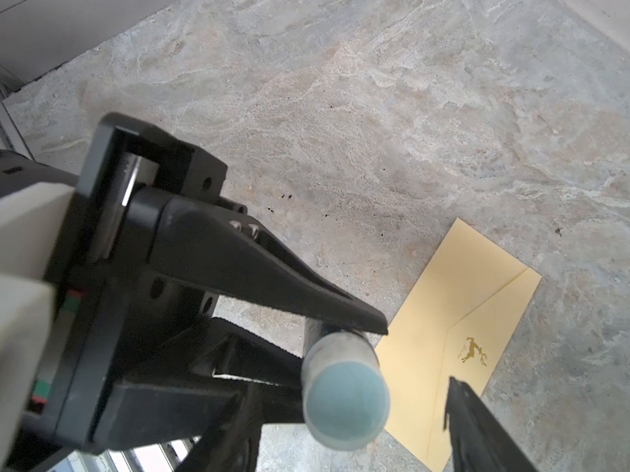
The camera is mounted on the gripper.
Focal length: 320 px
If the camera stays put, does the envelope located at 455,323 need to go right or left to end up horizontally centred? Left
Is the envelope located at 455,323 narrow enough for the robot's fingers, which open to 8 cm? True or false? False
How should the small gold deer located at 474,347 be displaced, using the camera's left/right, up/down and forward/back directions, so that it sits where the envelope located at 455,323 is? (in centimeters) 1.8 cm to the left, then 2.1 cm up, then 0.8 cm forward
